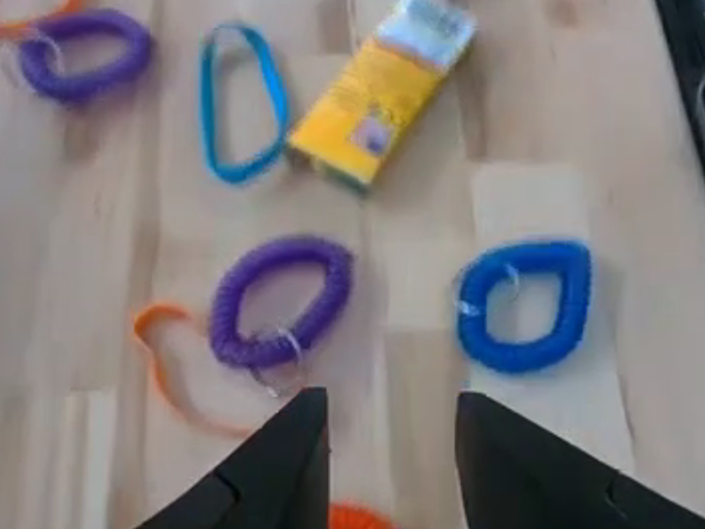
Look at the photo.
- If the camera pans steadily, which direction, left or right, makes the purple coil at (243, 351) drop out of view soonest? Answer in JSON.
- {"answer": "right"}
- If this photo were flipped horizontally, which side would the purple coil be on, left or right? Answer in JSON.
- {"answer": "right"}
